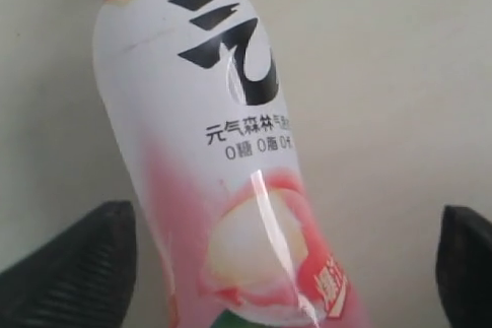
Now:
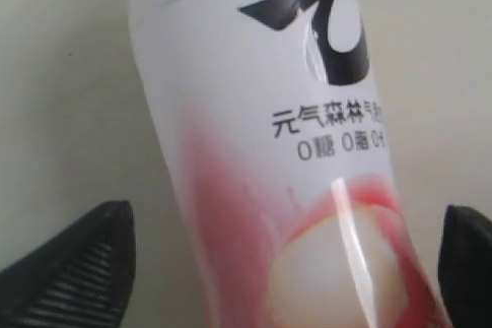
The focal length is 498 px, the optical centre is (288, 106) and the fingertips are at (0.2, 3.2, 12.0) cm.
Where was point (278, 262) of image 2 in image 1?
[215, 232]
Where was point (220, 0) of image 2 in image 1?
[164, 48]
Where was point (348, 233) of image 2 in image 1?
[264, 207]
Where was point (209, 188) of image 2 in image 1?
[162, 185]
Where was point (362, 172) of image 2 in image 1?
[273, 165]
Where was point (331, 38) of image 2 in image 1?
[246, 71]
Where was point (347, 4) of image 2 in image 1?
[260, 45]
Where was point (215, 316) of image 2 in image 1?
[172, 277]
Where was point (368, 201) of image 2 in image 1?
[278, 186]
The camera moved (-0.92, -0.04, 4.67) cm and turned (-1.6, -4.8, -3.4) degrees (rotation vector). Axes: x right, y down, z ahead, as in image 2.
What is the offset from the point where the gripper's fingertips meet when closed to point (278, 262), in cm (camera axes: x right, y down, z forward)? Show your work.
In image 1: (215, 232)
Lens distortion: small
With the camera's turn undone = (215, 232) rotated by (1.6, 4.8, 3.4) degrees = (251, 213)
Parallax in y = 213 − 262 = -49 px
Pixels from centre = 213 − 106 = 107 px
Depth = (focal length × move down − pixels from centre × move ahead) ÷ parallax = (498 × (-0.04) − 107 × 4.67) ÷ (-49) = (-19.92 − 499.69) ÷ (-49) = -519.61 ÷ (-49) = 10.6 cm
Right of the camera = (x − centre x) × depth ÷ focal length = (278 − 288) × 10.6 ÷ 498 = -0.2 cm
Down from the camera = (y − centre y) × depth ÷ focal length = (262 − 106) × 10.6 ÷ 498 = 3.3 cm
From the fingertips = (right, down, depth) − fingertips = (-0.2, 3.3, 10.6) − (0.2, 3.2, 12.0) = (-0.4, 0.1, -1.4) cm
Between the fingers? yes
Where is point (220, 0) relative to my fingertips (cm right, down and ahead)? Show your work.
In image 1: (164, 48)
Lens distortion: small
With the camera's turn undone = (164, 48) rotated by (1.6, 4.8, 3.4) degrees = (211, 29)
Parallax in y = 29 − 0 = 29 px
Pixels from centre = 29 − 106 = -77 px
Depth = (focal length × move down − pixels from centre × move ahead) ÷ parallax = (498 × (-0.04) − (-77) × 4.67) ÷ 29 = (-19.92 − (-359.59)) ÷ 29 = 339.67 ÷ 29 = 11.7 cm
Right of the camera = (x − centre x) × depth ÷ focal length = (220 − 288) × 11.7 ÷ 498 = -1.6 cm
Down from the camera = (y − centre y) × depth ÷ focal length = (0 − 106) × 11.7 ÷ 498 = -2.5 cm
From the fingertips = (right, down, depth) − fingertips = (-1.6, -2.5, 11.7) − (0.2, 3.2, 12.0) = (-1.8, -5.7, -0.3) cm
Between the fingers? no
